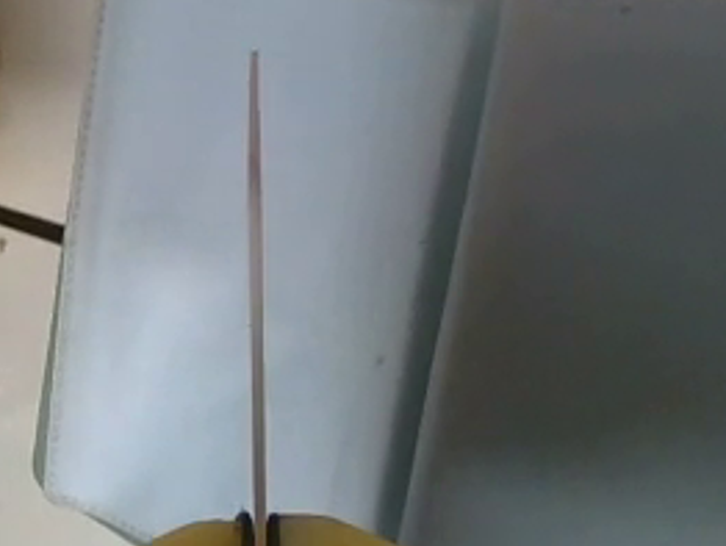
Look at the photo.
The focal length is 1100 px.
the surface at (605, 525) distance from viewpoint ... 13.0 centimeters.
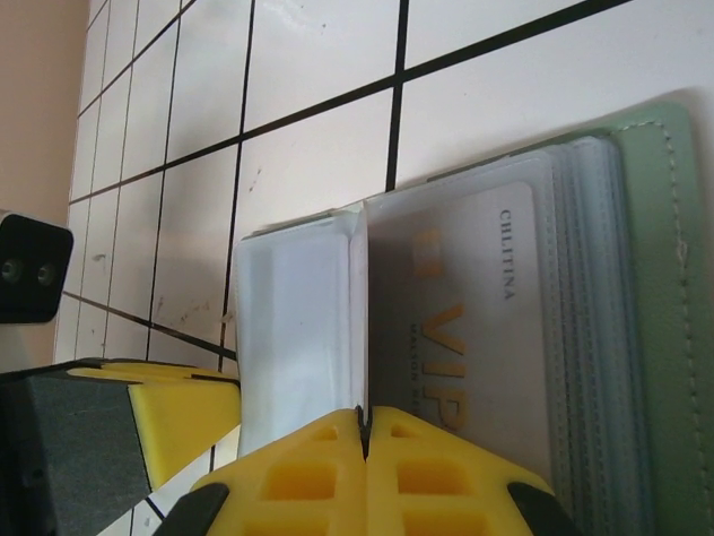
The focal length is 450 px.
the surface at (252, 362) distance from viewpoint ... 17.4 centimeters.
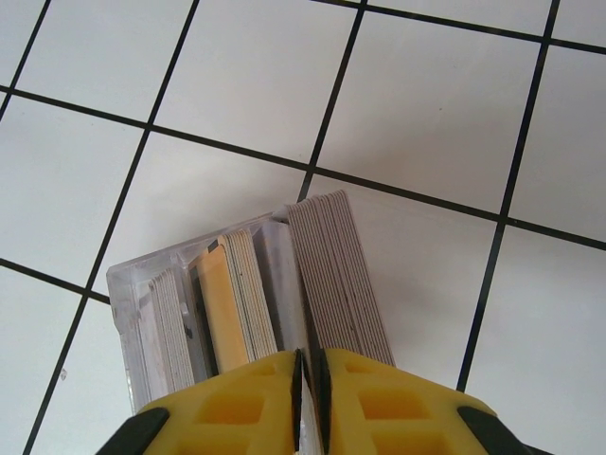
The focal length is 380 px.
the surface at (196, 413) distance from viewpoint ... 6.3 centimeters.
